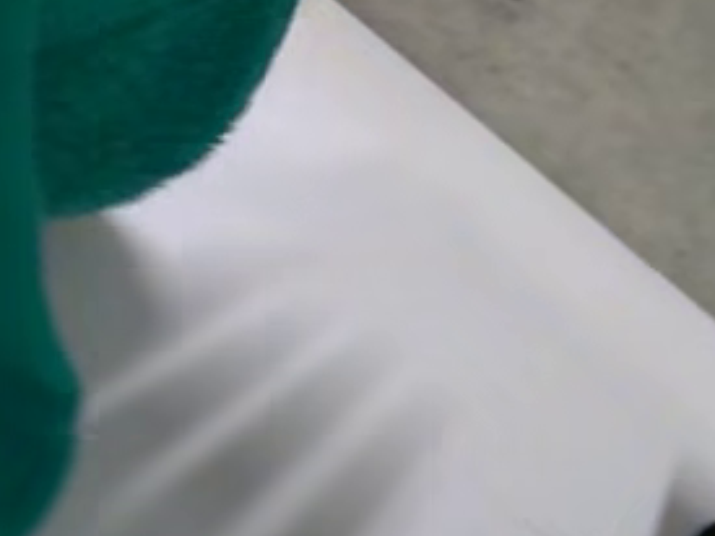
In this photo, of the surface at (x=308, y=498) and the surface at (x=308, y=147), the one closer to the camera is the surface at (x=308, y=498).
Straight-line distance, the surface at (x=365, y=269) to the surface at (x=92, y=290): 0.142 m.
Given the surface at (x=92, y=290) and the surface at (x=393, y=92), the farther one from the lens is the surface at (x=393, y=92).
